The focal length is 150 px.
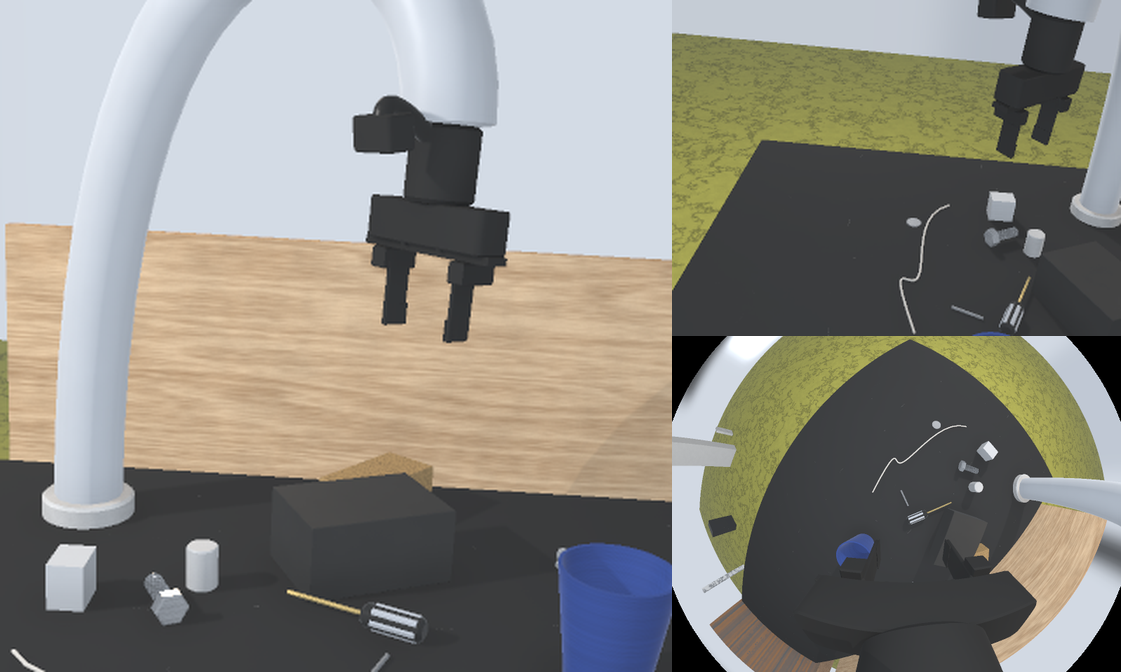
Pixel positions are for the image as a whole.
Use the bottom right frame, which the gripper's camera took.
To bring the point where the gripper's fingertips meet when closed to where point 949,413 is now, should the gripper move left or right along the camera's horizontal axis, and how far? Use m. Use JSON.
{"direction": "right", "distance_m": 0.134}

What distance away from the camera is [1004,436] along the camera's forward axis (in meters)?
0.34

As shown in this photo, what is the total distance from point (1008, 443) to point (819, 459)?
22.61 inches

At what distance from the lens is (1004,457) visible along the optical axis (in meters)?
0.35

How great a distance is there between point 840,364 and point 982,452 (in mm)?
1973

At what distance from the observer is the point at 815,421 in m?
0.36

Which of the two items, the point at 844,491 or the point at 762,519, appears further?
the point at 762,519

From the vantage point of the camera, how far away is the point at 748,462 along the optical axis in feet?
4.34

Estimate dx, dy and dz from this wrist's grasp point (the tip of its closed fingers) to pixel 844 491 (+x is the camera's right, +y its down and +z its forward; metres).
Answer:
(-0.155, -0.075, 0.254)

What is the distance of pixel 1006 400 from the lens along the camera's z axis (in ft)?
3.68

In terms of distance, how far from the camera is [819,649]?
50.5cm

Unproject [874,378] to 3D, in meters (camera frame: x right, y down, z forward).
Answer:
(-0.068, -0.387, 0.338)

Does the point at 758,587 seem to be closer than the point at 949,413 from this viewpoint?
No

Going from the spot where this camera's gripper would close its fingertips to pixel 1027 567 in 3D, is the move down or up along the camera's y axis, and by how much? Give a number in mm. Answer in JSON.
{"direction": "down", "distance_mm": 224}

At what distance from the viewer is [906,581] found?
1.340 ft

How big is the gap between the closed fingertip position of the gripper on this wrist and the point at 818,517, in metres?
0.36

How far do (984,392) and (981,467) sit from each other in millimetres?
270

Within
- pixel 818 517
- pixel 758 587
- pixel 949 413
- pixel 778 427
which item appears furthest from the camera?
pixel 778 427

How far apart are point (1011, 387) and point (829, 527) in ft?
7.97

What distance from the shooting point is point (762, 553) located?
42.7cm

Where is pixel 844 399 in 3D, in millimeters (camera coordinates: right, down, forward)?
(-157, -312, 350)

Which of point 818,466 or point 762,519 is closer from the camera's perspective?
point 818,466

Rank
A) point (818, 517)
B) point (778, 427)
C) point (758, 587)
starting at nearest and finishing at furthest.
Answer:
point (818, 517), point (758, 587), point (778, 427)

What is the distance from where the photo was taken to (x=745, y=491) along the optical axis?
1.38m

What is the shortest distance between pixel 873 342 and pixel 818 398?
110.0cm

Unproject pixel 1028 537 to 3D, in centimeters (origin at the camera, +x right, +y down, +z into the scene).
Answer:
(63.6, 16.1, 50.8)

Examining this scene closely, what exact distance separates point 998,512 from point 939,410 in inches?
13.53
